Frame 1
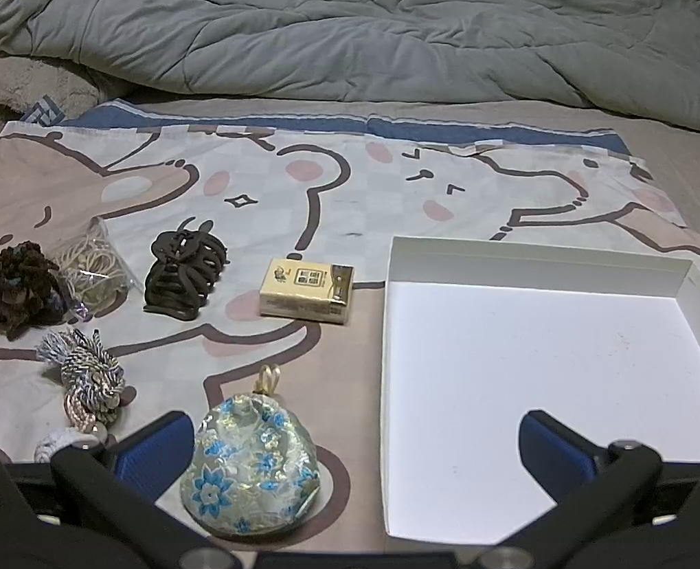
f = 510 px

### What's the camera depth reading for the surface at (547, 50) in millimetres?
About 804 millimeters

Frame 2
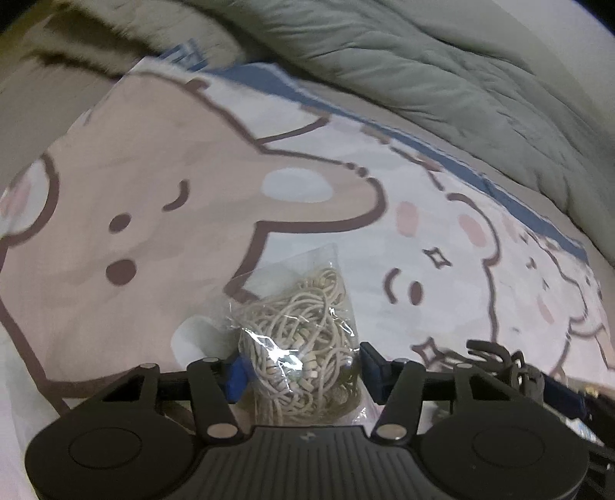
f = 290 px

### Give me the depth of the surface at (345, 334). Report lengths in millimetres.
About 142 millimeters

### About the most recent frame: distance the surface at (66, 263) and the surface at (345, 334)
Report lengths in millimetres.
About 211 millimeters

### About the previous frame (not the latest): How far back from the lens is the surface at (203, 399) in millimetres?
About 364 millimeters

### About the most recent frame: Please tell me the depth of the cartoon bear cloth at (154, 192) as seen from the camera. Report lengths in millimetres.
About 218 millimeters

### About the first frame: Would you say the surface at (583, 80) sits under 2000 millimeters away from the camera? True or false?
True

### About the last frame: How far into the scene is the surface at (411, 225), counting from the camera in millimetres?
About 276 millimeters

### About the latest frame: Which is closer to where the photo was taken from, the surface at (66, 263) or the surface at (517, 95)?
The surface at (66, 263)

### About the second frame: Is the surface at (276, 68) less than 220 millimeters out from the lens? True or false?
False

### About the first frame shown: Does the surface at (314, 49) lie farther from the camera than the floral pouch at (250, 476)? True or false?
True

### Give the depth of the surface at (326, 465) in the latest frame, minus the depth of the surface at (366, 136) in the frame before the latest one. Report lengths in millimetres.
-607 millimeters

